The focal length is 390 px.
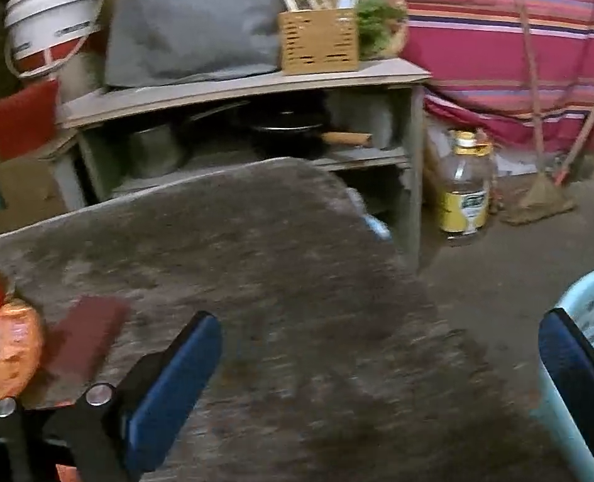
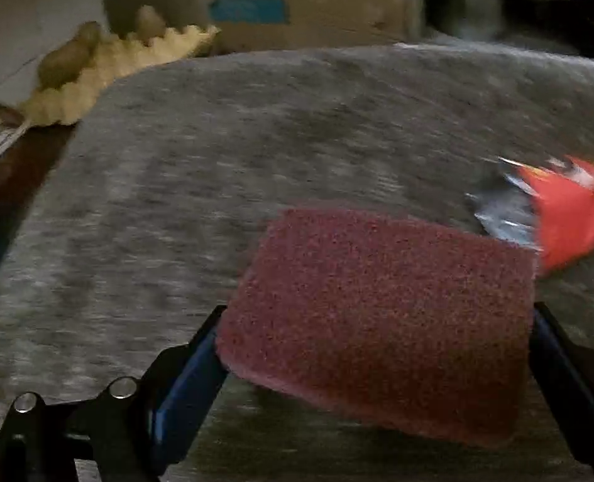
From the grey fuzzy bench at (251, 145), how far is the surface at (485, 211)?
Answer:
Approx. 5.7 inches
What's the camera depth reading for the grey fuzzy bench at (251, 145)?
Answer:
Approx. 9.4 inches
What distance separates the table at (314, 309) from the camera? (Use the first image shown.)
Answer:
Approx. 10.8 inches
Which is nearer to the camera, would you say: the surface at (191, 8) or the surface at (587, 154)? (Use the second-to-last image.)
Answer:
The surface at (191, 8)
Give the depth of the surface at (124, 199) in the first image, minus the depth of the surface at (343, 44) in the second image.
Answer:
-4.1 inches
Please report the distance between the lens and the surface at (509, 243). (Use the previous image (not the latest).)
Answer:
Approx. 41.7 inches
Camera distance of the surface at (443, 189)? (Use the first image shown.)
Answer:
Approx. 41.2 inches
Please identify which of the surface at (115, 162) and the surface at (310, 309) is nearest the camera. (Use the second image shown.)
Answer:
The surface at (310, 309)
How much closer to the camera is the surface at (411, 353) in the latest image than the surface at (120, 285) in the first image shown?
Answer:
9.3 inches
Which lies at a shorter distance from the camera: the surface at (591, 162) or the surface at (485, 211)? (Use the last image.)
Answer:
The surface at (485, 211)
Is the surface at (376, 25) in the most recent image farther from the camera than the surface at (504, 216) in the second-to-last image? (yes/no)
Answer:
No
